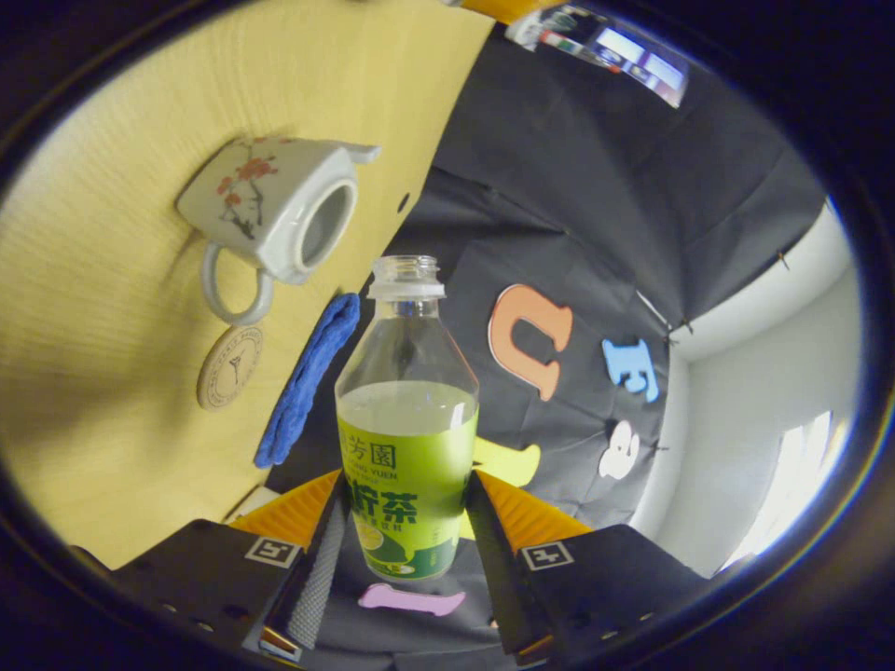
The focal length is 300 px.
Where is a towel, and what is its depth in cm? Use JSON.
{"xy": [339, 318], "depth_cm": 54.9}
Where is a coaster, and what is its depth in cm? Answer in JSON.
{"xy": [231, 360], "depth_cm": 23.3}
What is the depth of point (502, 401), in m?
0.77
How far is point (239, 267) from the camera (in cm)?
19.6
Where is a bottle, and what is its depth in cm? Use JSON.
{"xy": [406, 390], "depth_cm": 10.7}
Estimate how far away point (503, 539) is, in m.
0.08
